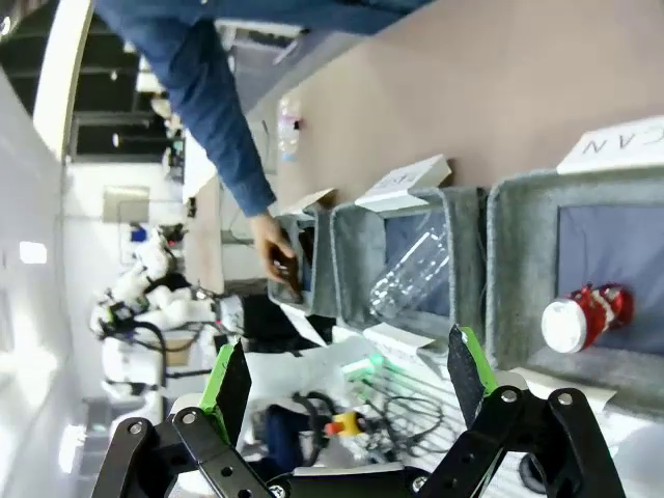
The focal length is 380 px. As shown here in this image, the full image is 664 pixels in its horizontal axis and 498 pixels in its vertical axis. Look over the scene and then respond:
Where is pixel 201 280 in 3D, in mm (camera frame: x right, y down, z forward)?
(-837, 156, 2324)

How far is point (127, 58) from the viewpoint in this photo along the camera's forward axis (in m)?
5.145

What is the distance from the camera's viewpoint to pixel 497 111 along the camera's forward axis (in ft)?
1.520

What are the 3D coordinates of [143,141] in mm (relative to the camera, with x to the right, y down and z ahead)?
(-2996, -1818, 5305)

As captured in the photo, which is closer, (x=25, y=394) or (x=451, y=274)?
(x=451, y=274)

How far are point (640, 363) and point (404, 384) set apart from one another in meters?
0.623

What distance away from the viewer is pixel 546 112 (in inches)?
15.62

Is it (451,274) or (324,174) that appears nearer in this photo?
(451,274)

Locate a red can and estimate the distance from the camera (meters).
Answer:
[583, 316], 0.263 meters

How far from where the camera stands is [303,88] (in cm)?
96.5

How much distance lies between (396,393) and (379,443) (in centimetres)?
19.3

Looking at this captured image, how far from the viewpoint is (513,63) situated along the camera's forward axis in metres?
0.428

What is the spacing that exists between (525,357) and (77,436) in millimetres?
5089

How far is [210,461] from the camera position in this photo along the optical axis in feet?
0.262

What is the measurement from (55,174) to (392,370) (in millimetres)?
5385

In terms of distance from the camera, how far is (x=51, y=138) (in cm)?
425.2

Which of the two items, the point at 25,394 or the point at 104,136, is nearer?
the point at 25,394

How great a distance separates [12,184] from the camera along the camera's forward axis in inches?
105.59
